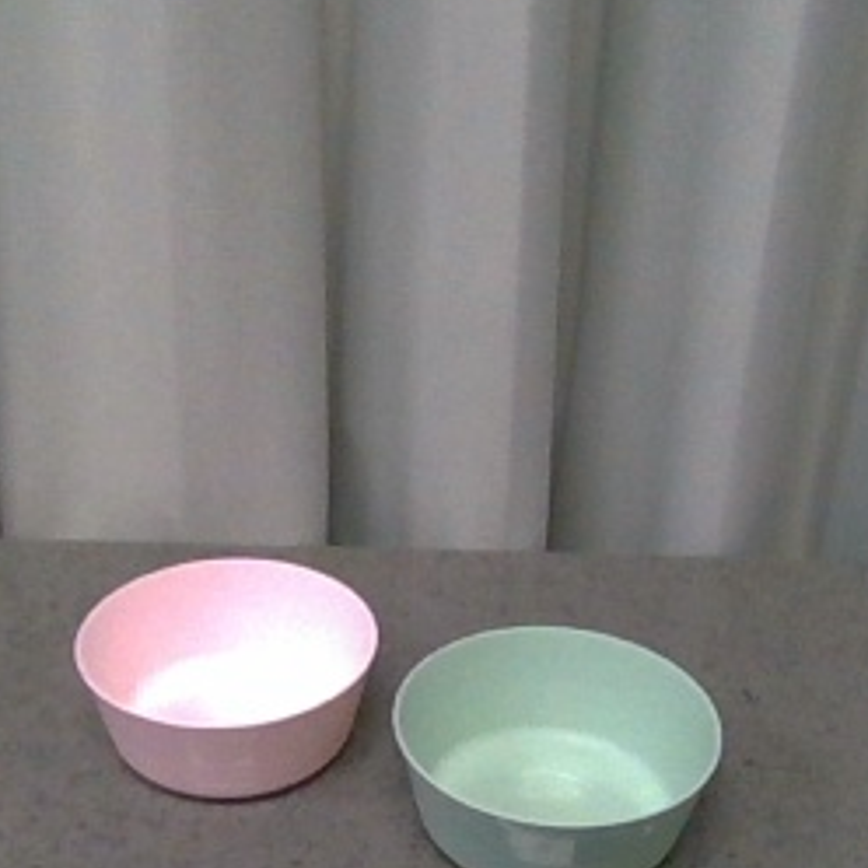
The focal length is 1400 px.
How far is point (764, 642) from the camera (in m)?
0.639
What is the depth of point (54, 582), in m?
0.682
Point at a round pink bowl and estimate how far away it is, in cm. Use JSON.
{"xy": [225, 666], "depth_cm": 61.0}
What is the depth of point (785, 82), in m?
0.604
